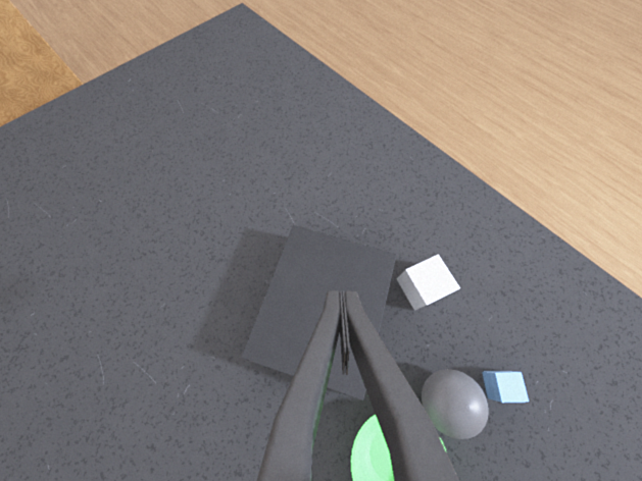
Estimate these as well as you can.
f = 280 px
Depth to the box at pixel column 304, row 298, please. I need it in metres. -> 0.339 metres.
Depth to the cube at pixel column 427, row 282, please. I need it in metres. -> 0.348 metres.
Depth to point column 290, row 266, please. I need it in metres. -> 0.353 metres.
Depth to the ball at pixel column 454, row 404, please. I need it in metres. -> 0.284 metres.
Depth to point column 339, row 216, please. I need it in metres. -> 0.436 metres.
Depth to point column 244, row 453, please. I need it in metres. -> 0.322 metres.
